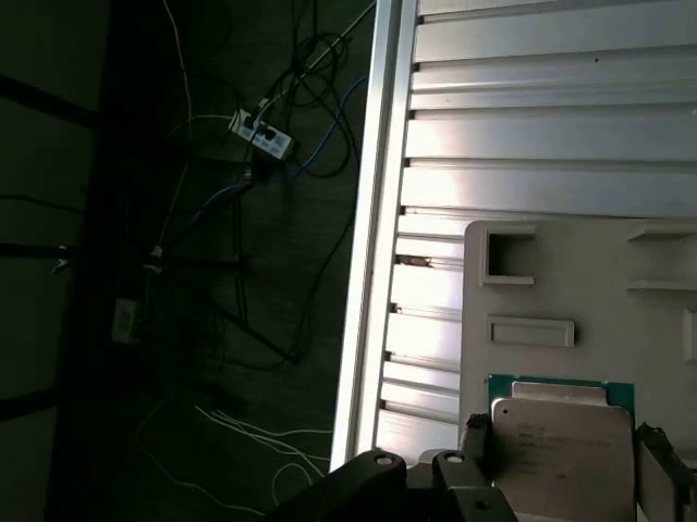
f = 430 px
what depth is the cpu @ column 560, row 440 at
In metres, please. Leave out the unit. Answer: 0.142
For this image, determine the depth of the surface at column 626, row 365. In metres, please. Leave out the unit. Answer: 0.279
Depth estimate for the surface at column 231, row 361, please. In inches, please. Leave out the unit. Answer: 47.5
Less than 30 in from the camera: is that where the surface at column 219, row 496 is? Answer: No.
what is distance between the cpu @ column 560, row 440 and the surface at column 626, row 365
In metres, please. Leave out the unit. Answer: 0.177
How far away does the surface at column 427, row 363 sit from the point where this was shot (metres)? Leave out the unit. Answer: 0.330
